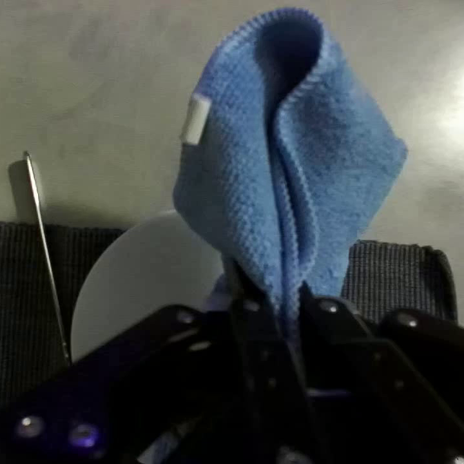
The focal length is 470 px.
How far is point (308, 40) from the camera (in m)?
0.147
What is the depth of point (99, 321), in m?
0.247
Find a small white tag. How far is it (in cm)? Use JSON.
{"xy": [195, 119], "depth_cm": 14.1}
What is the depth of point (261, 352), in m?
0.099
